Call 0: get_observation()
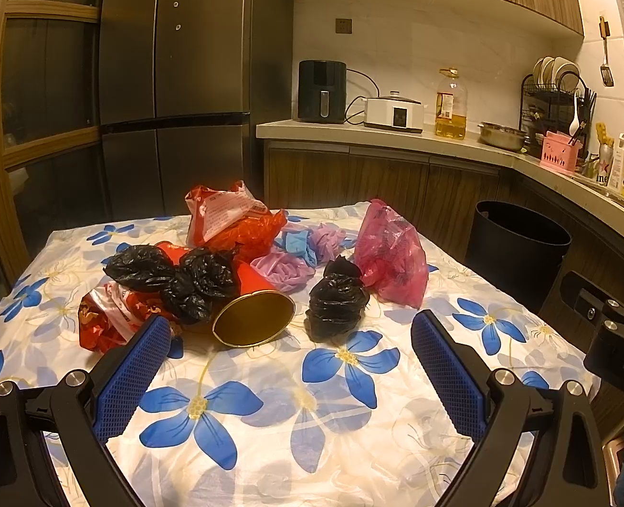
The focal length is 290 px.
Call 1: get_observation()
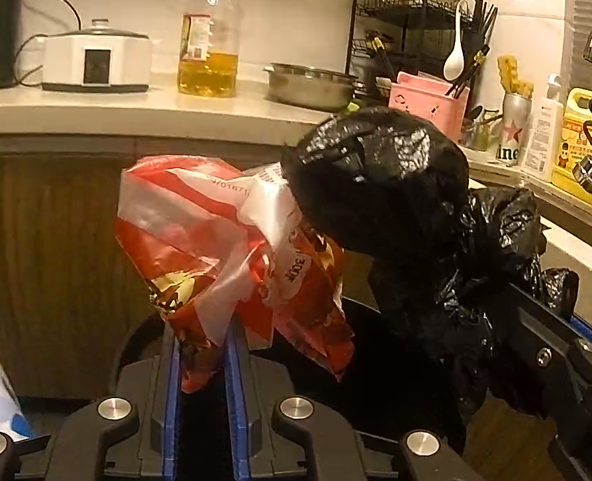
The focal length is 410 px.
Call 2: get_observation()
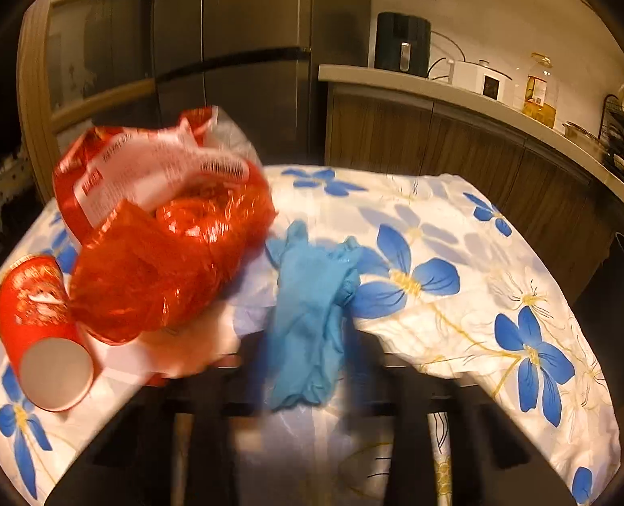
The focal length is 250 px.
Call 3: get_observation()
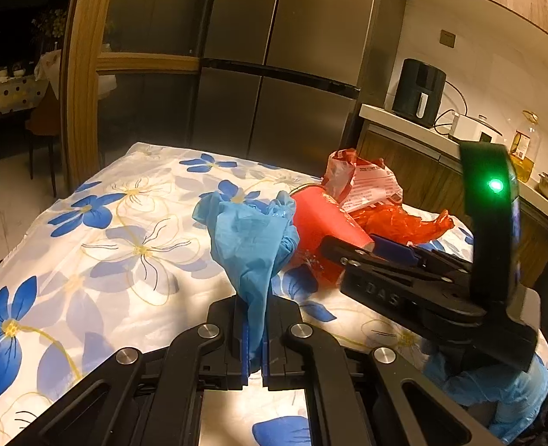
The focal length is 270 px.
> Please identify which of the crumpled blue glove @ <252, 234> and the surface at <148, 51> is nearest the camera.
crumpled blue glove @ <252, 234>
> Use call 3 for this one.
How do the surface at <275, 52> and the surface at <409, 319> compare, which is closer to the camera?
surface at <409, 319>
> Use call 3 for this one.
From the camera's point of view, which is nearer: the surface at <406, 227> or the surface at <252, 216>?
surface at <252, 216>
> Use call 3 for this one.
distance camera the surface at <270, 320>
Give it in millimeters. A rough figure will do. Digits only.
87
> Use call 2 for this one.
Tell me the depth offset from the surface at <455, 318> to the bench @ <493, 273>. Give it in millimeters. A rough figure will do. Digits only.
49
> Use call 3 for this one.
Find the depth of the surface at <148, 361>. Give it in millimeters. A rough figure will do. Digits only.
65
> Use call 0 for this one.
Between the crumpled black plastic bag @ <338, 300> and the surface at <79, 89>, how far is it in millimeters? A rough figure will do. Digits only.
1457
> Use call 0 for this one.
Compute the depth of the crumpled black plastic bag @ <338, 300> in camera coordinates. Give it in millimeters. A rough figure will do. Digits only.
300
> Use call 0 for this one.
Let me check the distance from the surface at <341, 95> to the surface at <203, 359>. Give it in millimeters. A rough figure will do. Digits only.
1291
